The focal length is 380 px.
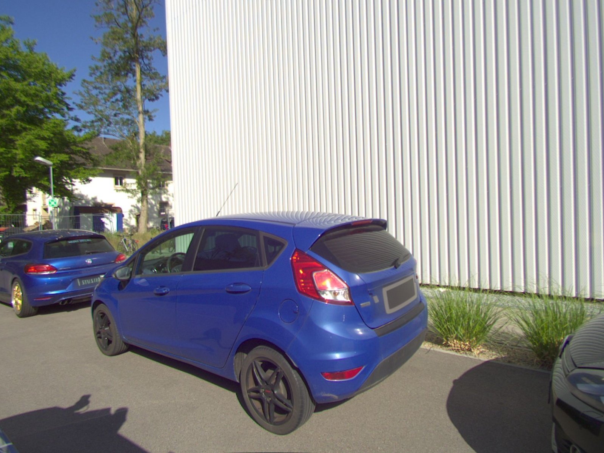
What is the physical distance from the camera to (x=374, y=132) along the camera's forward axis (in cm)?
702

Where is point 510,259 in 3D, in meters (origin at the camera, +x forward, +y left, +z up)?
(5.79, -3.04, -0.47)

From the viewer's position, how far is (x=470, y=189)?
611 cm

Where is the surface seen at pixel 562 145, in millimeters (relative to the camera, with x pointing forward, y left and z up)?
(5378, -3500, 1064)

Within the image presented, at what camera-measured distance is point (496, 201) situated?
588 centimetres

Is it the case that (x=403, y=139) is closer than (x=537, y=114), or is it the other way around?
(x=537, y=114)

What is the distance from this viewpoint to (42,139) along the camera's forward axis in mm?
20852

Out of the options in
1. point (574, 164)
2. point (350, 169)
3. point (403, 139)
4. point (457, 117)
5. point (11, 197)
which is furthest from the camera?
point (11, 197)

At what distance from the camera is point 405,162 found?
6.68 m

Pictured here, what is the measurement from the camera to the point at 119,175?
4214 centimetres

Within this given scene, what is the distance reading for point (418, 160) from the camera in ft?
21.5

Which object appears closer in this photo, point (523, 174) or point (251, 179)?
point (523, 174)

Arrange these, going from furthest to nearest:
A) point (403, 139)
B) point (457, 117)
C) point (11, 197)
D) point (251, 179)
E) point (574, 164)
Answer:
point (11, 197) → point (251, 179) → point (403, 139) → point (457, 117) → point (574, 164)

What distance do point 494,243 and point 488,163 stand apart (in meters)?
1.18

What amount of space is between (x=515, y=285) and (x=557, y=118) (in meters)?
2.36

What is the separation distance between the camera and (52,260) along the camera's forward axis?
5.69 m

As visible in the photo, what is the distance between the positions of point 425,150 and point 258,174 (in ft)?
13.1

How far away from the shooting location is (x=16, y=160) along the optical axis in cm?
2140

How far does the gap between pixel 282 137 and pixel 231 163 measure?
5.89ft

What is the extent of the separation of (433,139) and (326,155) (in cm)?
209

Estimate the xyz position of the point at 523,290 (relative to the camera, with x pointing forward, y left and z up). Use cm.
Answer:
(564, -314, -88)

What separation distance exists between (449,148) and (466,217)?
110 centimetres

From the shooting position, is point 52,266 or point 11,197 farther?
point 11,197
